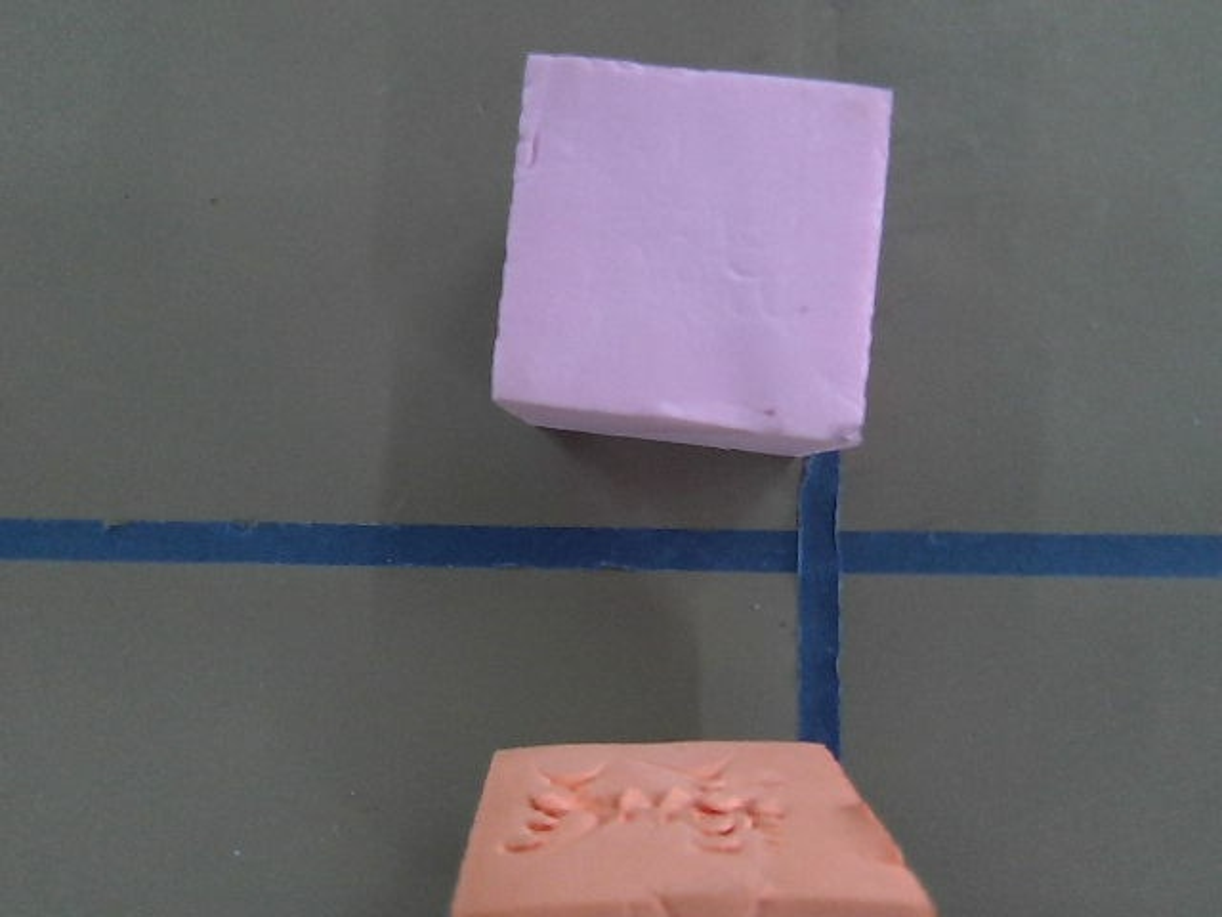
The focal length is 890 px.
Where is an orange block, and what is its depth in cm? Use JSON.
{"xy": [680, 830], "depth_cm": 12.4}
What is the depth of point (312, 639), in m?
0.209
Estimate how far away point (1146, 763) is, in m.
0.204
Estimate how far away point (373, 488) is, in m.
0.210
